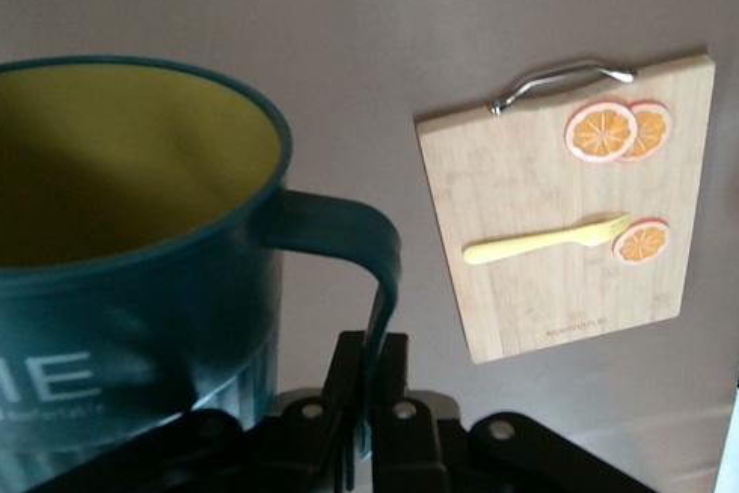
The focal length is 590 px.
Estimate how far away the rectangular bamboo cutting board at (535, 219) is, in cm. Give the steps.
Actual span ≈ 24.0 cm
Opposite edges: (442, 242), (699, 181)
Span in the image = √((699 − 442)² + (242 − 181)²) = 264 px
Distance from the camera = focal length × actual span ÷ span in the image = 590 × 24.0 ÷ 264 = 53.6 cm
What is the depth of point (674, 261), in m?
0.59
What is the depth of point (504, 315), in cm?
61.2
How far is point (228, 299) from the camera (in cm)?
10.9
